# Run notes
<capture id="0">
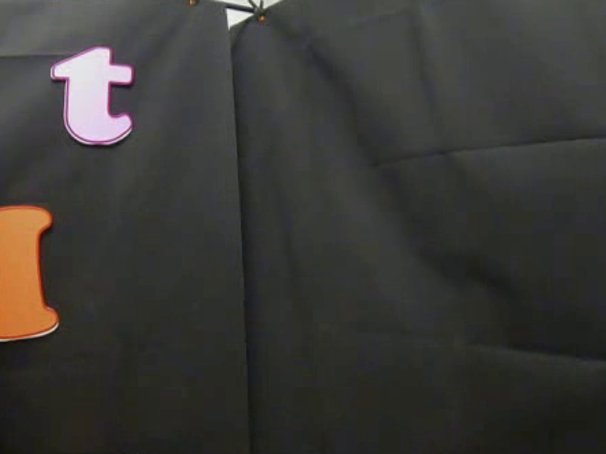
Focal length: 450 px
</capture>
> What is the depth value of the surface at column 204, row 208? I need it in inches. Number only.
16.8
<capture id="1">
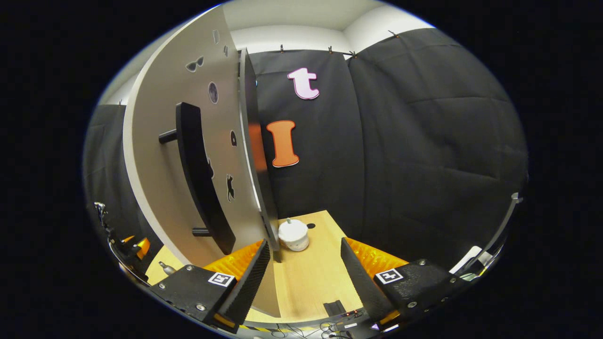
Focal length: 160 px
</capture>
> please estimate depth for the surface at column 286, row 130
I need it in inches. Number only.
14.2
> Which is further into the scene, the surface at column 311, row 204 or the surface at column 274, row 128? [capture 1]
surface at column 311, row 204
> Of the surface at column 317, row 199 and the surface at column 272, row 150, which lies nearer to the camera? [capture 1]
surface at column 272, row 150
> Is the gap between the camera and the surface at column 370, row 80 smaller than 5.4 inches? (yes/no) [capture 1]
No.
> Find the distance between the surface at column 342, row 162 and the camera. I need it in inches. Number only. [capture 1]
16.1
